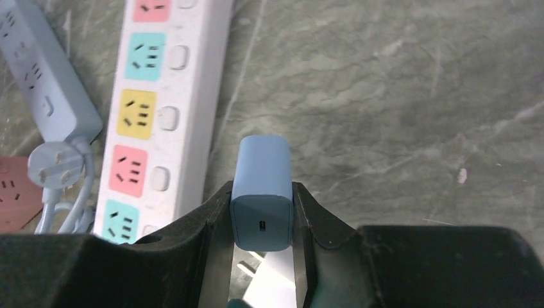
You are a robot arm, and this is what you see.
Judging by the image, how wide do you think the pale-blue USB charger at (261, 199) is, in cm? 2.5
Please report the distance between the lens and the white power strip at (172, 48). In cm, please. 18.9
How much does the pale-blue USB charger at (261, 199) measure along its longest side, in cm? 5.5
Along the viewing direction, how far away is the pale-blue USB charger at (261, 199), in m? 0.113
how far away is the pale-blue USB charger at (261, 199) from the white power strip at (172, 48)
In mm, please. 134
